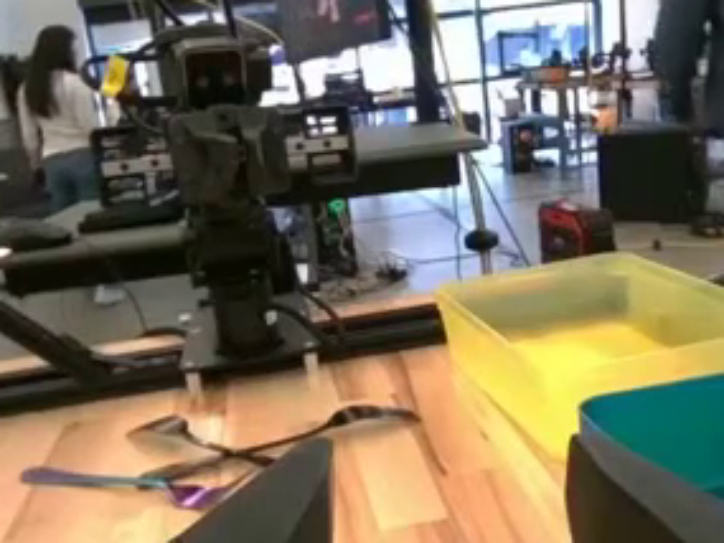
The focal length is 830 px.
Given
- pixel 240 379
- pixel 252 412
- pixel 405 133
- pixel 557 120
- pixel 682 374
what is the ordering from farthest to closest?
pixel 557 120
pixel 405 133
pixel 240 379
pixel 252 412
pixel 682 374

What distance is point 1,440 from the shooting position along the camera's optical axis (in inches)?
26.60

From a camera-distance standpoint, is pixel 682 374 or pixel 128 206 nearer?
pixel 682 374

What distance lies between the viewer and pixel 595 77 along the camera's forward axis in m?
4.796

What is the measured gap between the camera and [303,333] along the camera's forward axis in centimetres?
77.4

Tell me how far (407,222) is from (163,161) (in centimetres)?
394.0

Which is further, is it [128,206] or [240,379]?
[240,379]

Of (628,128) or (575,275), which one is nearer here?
(575,275)

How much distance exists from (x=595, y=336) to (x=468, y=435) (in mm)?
225

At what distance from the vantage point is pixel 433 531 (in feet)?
1.503

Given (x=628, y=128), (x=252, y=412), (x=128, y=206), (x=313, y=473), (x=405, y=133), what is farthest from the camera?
(x=628, y=128)

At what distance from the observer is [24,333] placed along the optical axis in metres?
0.740

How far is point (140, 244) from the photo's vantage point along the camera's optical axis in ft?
3.698

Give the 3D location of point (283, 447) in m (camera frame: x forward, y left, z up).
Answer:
(0.587, 0.056, -0.127)

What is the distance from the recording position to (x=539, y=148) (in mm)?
5127

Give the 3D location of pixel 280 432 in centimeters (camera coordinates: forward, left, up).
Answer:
(61.8, 6.1, -12.2)

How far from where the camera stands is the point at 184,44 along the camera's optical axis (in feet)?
1.927

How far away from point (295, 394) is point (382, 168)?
51.9 centimetres

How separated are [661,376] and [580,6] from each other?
491.1 cm

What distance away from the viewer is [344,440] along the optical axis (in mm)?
591

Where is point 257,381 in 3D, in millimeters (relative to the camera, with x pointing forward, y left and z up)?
(734, 92, -99)

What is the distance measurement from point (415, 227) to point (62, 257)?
132.96 inches

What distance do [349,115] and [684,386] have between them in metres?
0.324
